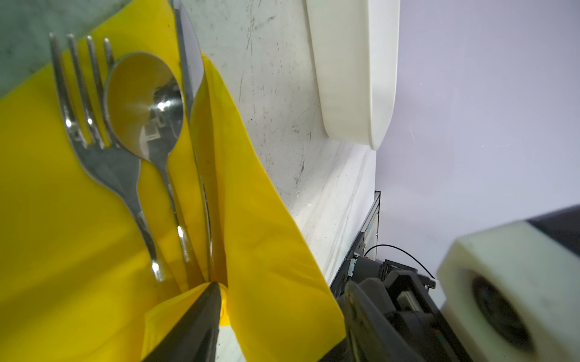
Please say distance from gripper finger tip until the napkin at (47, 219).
Roughly 10.0 centimeters.
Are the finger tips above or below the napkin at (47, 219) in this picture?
Below.
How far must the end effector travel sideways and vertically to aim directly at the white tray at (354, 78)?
Right by 7.6 centimeters, up by 7.9 centimeters.
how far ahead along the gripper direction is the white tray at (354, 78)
Roughly 17.3 centimeters.
